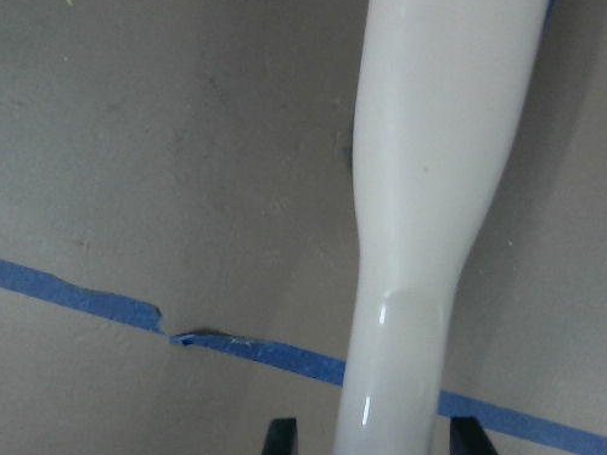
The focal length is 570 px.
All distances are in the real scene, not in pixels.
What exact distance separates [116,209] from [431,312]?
0.112 metres

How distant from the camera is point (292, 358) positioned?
0.198 meters

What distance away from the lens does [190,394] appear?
20.3 centimetres

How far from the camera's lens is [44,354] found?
0.201m

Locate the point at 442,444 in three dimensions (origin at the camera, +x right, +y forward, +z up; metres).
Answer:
(0.051, 0.205, -0.081)

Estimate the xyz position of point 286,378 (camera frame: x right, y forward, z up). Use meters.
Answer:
(-0.006, 0.200, -0.054)

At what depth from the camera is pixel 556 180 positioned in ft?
0.588

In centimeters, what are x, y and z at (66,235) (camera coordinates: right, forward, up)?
(-7.8, 19.1, -0.3)

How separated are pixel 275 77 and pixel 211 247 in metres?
0.059

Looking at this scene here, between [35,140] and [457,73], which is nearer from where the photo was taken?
[457,73]

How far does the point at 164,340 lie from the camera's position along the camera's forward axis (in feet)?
0.651

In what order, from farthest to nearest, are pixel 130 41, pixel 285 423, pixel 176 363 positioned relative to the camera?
1. pixel 176 363
2. pixel 130 41
3. pixel 285 423

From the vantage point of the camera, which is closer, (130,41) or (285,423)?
(285,423)

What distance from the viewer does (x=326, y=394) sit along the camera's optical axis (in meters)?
0.201

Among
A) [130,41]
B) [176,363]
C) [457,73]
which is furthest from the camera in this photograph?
[176,363]

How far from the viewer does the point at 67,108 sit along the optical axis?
0.595 ft

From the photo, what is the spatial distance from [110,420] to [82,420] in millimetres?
10

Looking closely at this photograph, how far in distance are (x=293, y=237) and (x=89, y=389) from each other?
93mm

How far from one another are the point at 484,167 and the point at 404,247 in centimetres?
2.6

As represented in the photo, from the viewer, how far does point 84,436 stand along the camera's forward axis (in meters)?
0.209

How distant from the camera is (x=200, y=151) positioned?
0.599ft

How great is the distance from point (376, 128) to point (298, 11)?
2.51 inches

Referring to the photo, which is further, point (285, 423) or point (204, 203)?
point (204, 203)
